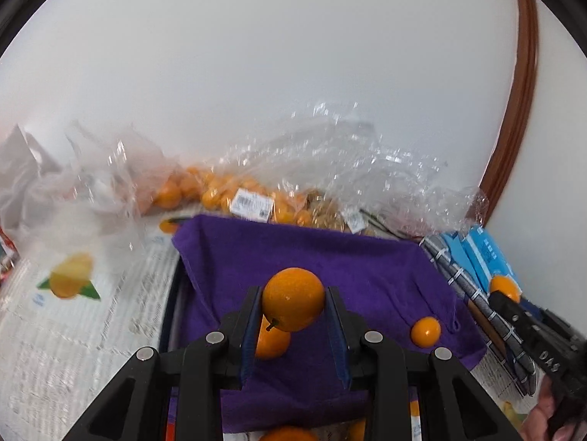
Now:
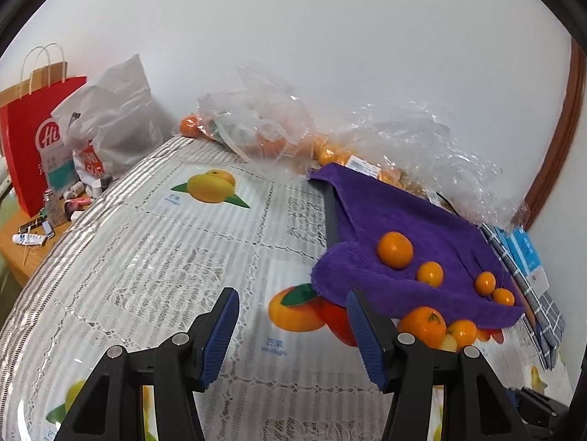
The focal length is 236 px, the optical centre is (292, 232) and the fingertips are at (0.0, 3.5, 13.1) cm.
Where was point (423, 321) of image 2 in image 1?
out of view
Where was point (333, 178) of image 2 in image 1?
[187, 242]
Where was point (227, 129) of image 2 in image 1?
[92, 195]
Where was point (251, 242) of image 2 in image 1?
[95, 347]
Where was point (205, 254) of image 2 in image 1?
[59, 364]
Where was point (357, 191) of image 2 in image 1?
[231, 246]
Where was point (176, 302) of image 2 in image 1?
[44, 417]
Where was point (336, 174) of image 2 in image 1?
[195, 233]
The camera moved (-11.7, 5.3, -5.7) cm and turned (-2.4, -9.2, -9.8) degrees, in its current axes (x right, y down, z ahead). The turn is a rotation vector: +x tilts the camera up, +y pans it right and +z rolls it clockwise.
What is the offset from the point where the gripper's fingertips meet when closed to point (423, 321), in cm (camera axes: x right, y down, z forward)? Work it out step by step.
Match in image 1: out of view, so can't triangulate
Depth by eye ≈ 15.3 cm
Right of the camera ≈ 10.1 cm
Down from the camera ≈ 6.9 cm
Offset = (right, down, depth) - fingertips = (10.1, 6.9, 15.3) - (0.0, 3.5, 13.1) = (10.1, 3.4, 2.2) cm
Would the fingertips close on that exact spot? no
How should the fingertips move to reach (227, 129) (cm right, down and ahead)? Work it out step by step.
Match in image 1: (92, 195)
Lens distortion: too large to triangulate
Depth by eye ≈ 28.9 cm
Right of the camera ≈ -8.8 cm
Down from the camera ≈ -13.8 cm
Offset = (right, down, depth) - fingertips = (-8.8, -13.8, 28.9) - (0.0, 3.5, 13.1) = (-8.8, -17.3, 15.8) cm
Would the fingertips close on that exact spot? no
